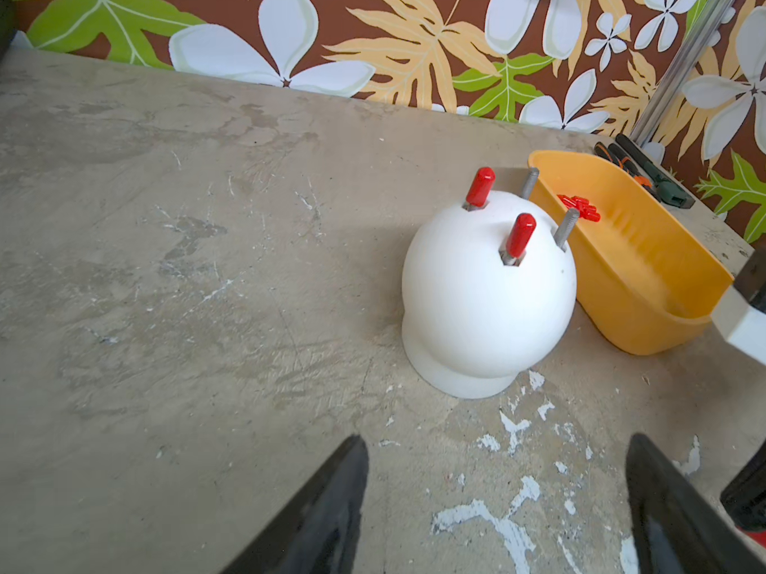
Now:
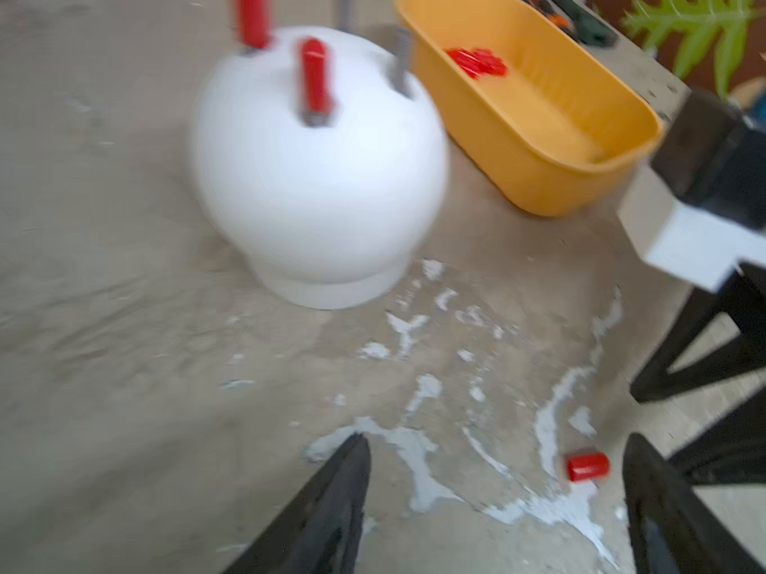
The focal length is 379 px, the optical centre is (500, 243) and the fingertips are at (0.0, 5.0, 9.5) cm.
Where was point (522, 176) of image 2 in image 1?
[613, 311]
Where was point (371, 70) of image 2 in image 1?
[546, 231]
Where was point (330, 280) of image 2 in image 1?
[469, 373]
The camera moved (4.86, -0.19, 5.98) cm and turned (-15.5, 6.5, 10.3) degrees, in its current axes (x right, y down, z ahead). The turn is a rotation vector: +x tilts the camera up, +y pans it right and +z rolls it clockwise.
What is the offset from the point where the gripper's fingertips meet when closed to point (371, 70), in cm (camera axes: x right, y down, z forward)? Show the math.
In image 1: (546, 231)
Lens distortion: small
Without the rotation = (546, 231) rotated by (15.5, -6.5, -10.3) degrees = (491, 121)
Parallax in x = 491 - 371 = 120 px
Pixels from centre = 491 - 500 = -9 px
Depth = (focal length · move right - pixels from centre · move ahead) / parallax = (379 · 4.86 - (-9) · 5.98) / 120 = (1841.94 - (-53.82)) / 120 = 1895.76 / 120 = 15.8 cm
Right of the camera ≈ -5.4 cm
Down from the camera ≈ -6.8 cm
Offset = (right, down, depth) - fingertips = (-5.4, -6.8, 15.8) - (0.0, 5.0, 9.5) = (-5.4, -11.8, 6.3) cm
Between the fingers? no
